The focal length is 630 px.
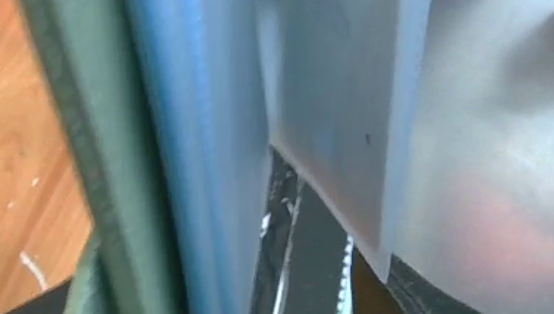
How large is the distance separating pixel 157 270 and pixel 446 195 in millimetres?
591

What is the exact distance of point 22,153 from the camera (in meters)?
0.495

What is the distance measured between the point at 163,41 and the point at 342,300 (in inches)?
19.85

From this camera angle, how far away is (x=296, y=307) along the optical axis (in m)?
0.526

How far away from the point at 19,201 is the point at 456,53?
20.04 inches

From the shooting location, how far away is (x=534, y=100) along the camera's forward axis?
2.487 feet

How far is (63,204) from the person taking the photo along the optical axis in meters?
0.491

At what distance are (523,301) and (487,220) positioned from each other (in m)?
0.085

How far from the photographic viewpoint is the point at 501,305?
60.9 cm

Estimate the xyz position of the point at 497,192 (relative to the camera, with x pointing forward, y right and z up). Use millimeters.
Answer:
(671, 230, -38)

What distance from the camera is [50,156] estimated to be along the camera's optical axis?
504mm

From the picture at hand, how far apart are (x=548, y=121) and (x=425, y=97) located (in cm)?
17.0

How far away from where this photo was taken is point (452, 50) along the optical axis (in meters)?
0.743

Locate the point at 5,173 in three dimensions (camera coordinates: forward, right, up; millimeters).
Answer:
(484, -212, -13)

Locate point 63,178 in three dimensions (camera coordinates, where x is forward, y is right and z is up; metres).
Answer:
(0.500, -0.171, -0.017)

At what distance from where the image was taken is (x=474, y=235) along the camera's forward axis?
2.076ft

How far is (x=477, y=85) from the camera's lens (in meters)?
0.733
